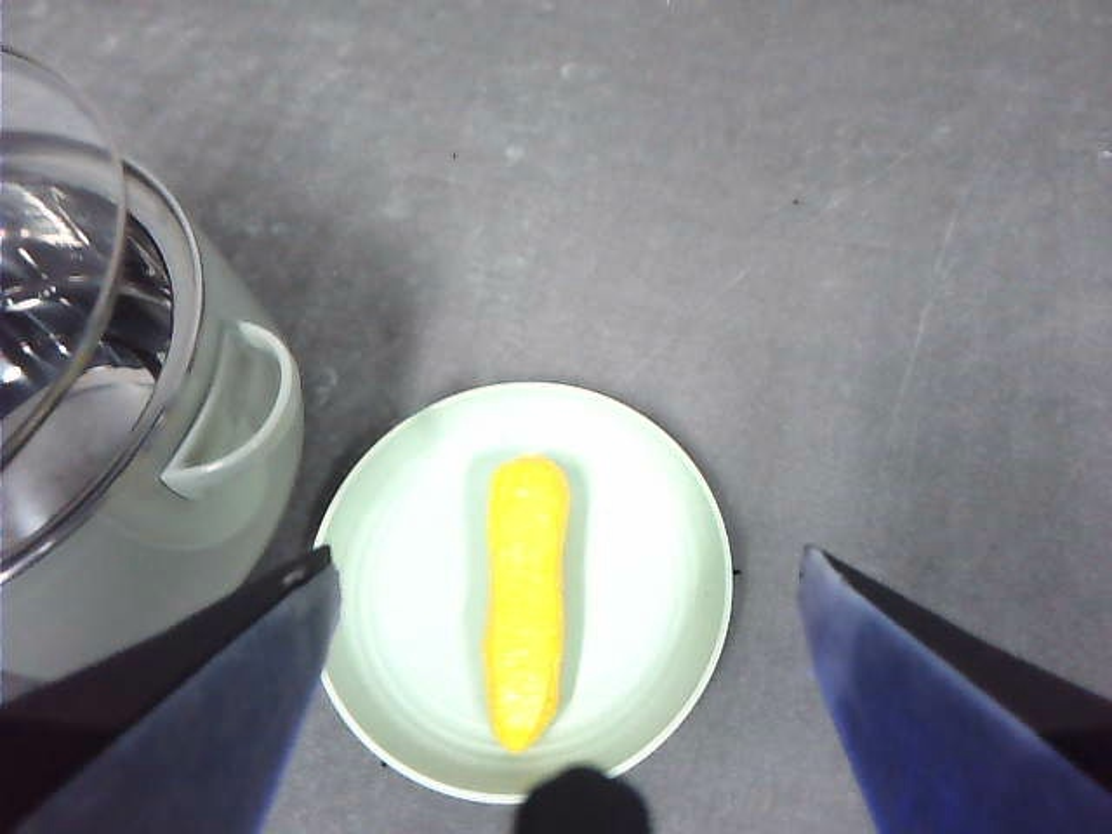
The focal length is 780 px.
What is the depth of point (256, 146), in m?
0.532
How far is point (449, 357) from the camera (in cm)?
45.2
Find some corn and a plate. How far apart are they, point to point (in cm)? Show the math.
Corn: at (525, 593), depth ≈ 35.0 cm
Plate: at (661, 575), depth ≈ 38.5 cm
Offset across the image ≈ 6.5 cm
Depth offset = 38.5 − 35.0 = 3.5 cm
Distance = √(offset across the image² + depth offset²) = √(6.5² + 3.5²) = 7.4 cm
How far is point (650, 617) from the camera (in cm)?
37.7
